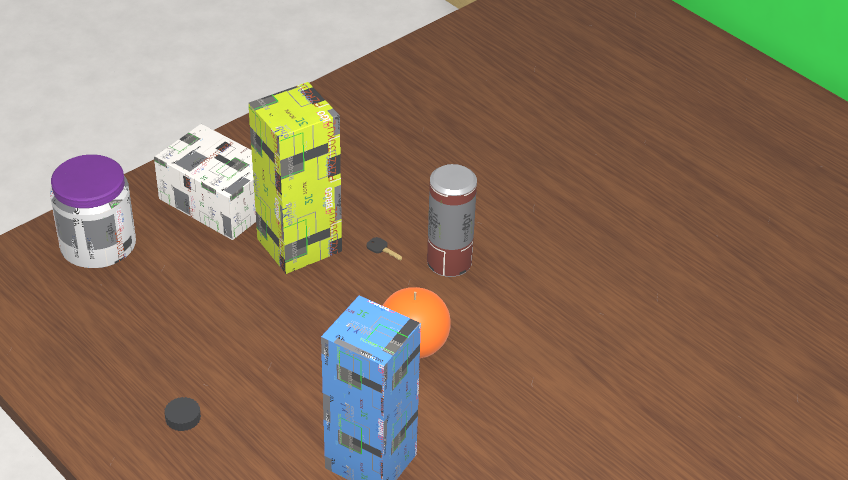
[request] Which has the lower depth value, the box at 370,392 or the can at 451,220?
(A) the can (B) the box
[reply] (B)
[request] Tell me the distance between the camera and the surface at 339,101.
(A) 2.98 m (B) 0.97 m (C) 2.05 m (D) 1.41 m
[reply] (C)
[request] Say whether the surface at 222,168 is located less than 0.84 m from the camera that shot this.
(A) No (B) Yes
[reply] (A)
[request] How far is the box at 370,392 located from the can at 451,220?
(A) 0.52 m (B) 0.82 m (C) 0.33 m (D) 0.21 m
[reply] (C)
